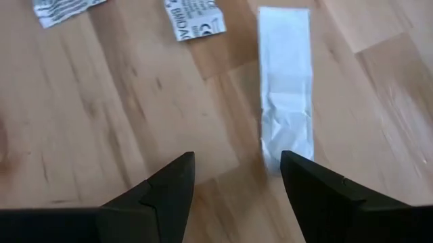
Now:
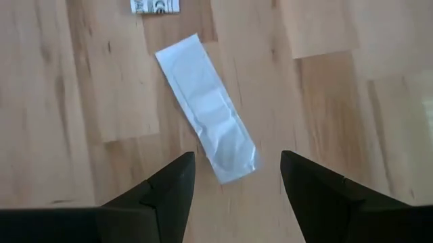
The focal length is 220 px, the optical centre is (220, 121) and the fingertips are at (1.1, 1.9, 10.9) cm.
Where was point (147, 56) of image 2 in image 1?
[203, 83]
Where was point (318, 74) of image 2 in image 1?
[383, 63]
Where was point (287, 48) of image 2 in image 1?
[345, 45]
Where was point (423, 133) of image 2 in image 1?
out of view
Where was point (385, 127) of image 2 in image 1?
out of view
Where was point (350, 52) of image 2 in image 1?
[407, 33]
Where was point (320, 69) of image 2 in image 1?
[383, 57]
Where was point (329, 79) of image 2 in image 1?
[395, 65]
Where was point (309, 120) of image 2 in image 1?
[391, 113]
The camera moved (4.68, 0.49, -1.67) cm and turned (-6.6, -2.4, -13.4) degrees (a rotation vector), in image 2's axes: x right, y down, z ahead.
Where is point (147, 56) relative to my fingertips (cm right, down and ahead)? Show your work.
Match in image 1: (203, 83)
Lens distortion: small
Without the rotation = (203, 83) rotated by (6.6, 2.4, 13.4) degrees = (224, 55)
Disparity in x = 224 − 147 = 77 px
Pixels from centre = 224 − 220 = 4 px
Depth = (focal length × move right − pixels from centre × move ahead) / disparity = (220 × 4.68 − 4 × (-1.67)) / 77 = (1029.6 − (-6.68)) / 77 = 1036.28 / 77 = 13.5 cm
Right of the camera = (x − centre x) × depth / focal length = (147 − 220) × 13.5 / 220 = -4.5 cm
Down from the camera = (y − centre y) × depth / focal length = (56 − 121) × 13.5 / 220 = -4.0 cm
Offset = (right, down, depth) − fingertips = (-4.5, -4.0, 13.5) − (1.1, 1.9, 10.9) = (-5.6, -5.9, 2.6) cm
Between the fingers? no
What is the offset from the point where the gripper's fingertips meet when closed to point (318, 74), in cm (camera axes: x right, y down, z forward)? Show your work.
Match in image 1: (383, 63)
Lens distortion: small
Without the rotation = (383, 63) rotated by (6.6, 2.4, 13.4) degrees = (415, 76)
Disparity in x = 415 − 318 = 97 px
Pixels from centre = 415 − 220 = 195 px
Depth = (focal length × move right − pixels from centre × move ahead) / disparity = (220 × 4.68 − 195 × (-1.67)) / 97 = (1029.6 − (-325.65)) / 97 = 1355.25 / 97 = 14.0 cm
Right of the camera = (x − centre x) × depth / focal length = (318 − 220) × 14.0 / 220 = 6.2 cm
Down from the camera = (y − centre y) × depth / focal length = (74 − 121) × 14.0 / 220 = -3.0 cm
Offset = (right, down, depth) − fingertips = (6.2, -3.0, 14.0) − (1.1, 1.9, 10.9) = (5.1, -4.9, 3.1) cm
Between the fingers? no
